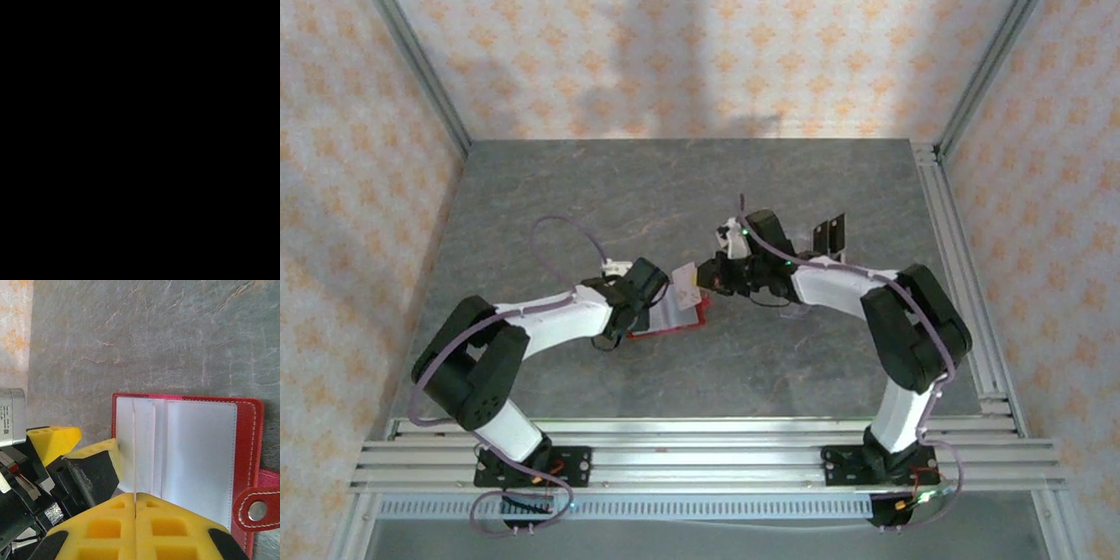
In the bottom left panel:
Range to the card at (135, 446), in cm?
about 21.6 centimeters
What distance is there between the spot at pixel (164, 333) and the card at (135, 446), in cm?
about 10.4 centimeters
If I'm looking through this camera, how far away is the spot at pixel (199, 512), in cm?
about 16.4 centimeters
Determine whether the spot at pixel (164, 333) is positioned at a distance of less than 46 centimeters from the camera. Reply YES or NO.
YES
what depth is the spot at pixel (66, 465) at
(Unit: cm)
about 17.4 centimeters
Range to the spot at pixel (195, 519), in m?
about 0.070 meters
